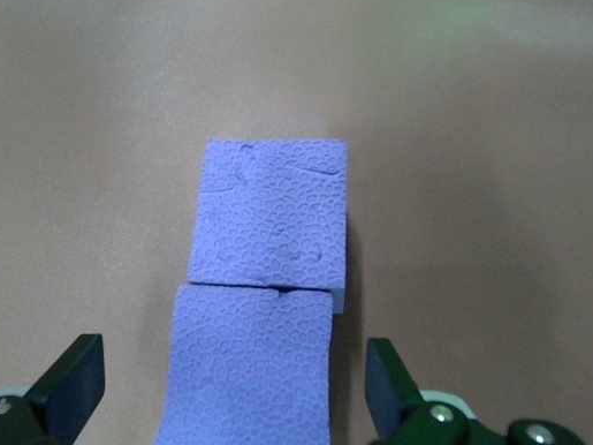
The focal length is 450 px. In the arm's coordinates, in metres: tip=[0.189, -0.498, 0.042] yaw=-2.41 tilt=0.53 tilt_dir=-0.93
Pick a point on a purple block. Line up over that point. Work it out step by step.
Purple block: at (249, 371)
Going straight down, the gripper lands at: (235, 360)
Error right in the image ≈ 0.005 m
Error up in the image ≈ -0.005 m
Image right, in the arm's axes = (cos(yaw), sin(yaw)) = (cos(-2.41), sin(-2.41)) = (-0.744, -0.668)
Image up, in the arm's axes = (-sin(yaw), cos(yaw)) = (0.668, -0.744)
Move = error right · image right + error up · image up = 0.005 · (-0.744, -0.668) + (-0.005) · (0.668, -0.744) = (-0.007, 0.000) m
Goal = tip + move = (0.189, -0.498) + (-0.007, 0.000) = (0.182, -0.498) m
Length of the move = √((-0.007)² + 0.000²) = 0.007 m
Lined up before moving (within 0.02 m)? 0.007 < 0.02, so yes
